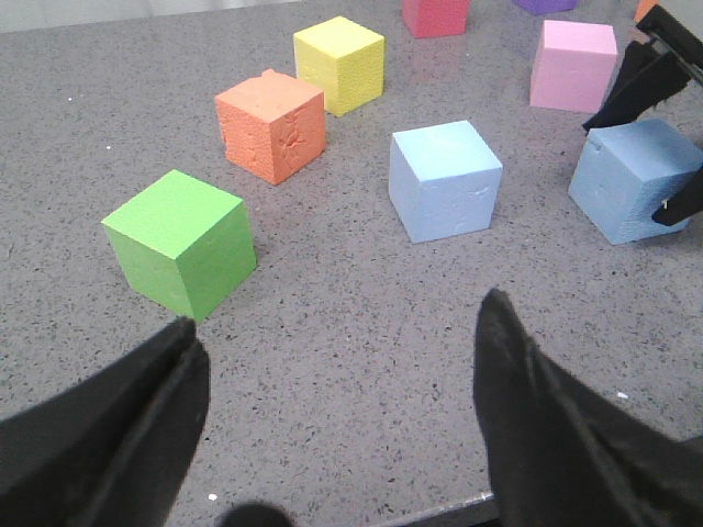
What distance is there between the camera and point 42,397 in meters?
0.306

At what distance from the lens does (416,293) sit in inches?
14.07

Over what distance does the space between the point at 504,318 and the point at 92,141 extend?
470 mm

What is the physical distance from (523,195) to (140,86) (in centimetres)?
39.1

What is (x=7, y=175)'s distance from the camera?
449 mm

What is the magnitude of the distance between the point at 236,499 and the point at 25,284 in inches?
8.39

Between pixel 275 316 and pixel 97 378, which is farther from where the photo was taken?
pixel 275 316

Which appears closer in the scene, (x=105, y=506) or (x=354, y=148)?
(x=105, y=506)

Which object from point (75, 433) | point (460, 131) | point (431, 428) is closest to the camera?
point (75, 433)

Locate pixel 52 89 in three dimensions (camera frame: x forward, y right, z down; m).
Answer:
(0.547, -0.303, -0.151)

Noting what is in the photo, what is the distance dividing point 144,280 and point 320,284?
11.1cm

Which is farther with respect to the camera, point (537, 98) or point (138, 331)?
point (537, 98)

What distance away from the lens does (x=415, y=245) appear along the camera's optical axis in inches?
15.32

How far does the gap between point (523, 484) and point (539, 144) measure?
0.423 metres

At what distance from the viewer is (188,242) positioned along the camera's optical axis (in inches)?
12.06

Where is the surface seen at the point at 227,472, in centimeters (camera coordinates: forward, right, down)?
(27.6, -6.3, 11.9)

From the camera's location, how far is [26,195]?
43.0 centimetres

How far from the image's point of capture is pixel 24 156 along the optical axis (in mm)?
467

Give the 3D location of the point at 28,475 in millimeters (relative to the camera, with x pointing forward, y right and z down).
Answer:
(61, -36, 27)

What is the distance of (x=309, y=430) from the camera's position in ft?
0.954

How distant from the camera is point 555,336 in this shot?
33.2 centimetres

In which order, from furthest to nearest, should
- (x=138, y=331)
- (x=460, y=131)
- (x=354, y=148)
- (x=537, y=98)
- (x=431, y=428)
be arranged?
(x=537, y=98) > (x=354, y=148) > (x=460, y=131) > (x=138, y=331) > (x=431, y=428)

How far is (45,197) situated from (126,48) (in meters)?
0.254
